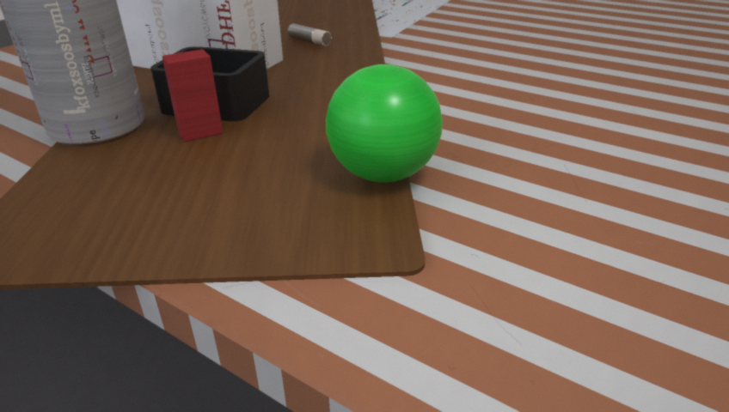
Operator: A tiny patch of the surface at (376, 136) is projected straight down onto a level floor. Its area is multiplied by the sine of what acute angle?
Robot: 13 deg
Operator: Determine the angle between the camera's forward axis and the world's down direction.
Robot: 57 deg
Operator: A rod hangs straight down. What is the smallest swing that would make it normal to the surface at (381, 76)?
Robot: 17 deg
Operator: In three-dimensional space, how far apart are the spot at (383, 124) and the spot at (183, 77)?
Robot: 0.151 m
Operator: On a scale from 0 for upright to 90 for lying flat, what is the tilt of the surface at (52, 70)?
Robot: 0 deg
